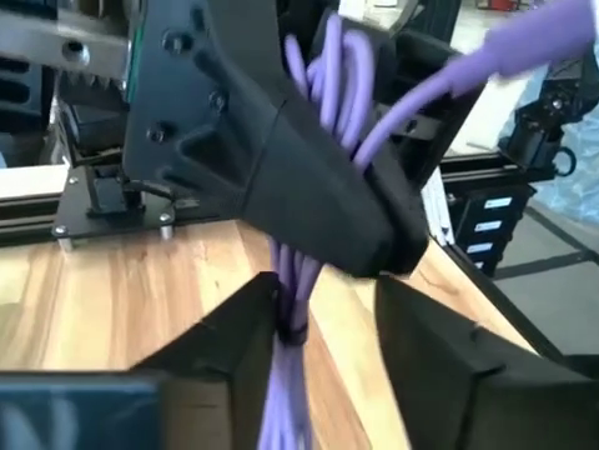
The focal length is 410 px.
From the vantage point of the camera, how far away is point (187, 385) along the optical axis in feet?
0.132

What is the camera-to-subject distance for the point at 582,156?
2259 millimetres

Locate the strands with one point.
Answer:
[290,294]

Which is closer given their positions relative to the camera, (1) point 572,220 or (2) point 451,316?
(2) point 451,316

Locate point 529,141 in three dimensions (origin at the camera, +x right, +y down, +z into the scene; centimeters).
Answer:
(35.1, -12.7, 62.0)

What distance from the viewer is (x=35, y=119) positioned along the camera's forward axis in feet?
0.385

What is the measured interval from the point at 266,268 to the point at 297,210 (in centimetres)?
35.7

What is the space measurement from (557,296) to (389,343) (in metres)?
2.028

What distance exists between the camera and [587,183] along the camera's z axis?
226.1 cm

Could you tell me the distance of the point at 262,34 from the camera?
99 millimetres

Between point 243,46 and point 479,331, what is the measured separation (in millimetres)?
79

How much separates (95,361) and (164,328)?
0.199 ft

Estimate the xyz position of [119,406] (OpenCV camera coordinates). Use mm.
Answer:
(-15, 16, 34)

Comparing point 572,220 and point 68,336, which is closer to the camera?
point 68,336

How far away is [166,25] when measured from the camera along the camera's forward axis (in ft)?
0.313

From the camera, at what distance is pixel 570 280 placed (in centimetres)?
187.4

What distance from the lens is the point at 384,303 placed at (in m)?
0.097

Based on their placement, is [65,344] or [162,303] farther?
[162,303]
